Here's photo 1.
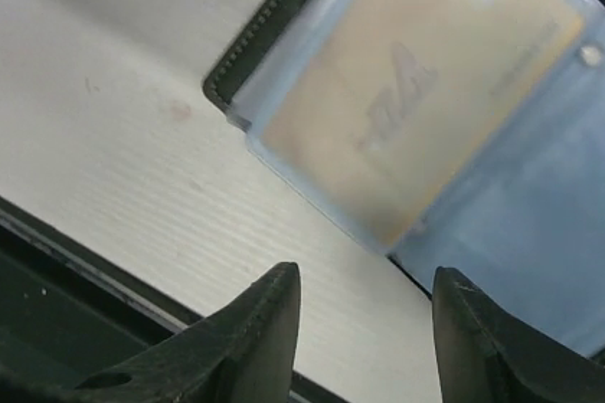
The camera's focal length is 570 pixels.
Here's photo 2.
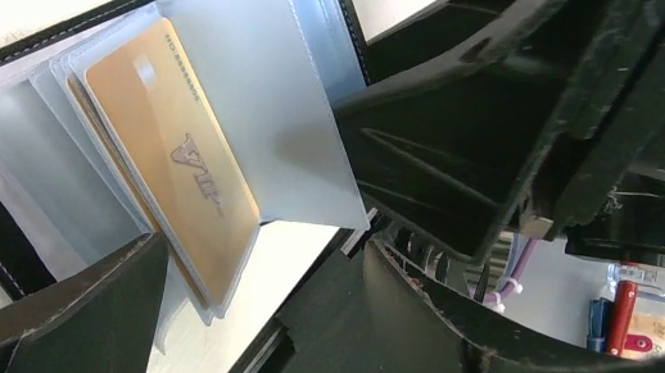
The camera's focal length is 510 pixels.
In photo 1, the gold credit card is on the right.
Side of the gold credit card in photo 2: left.
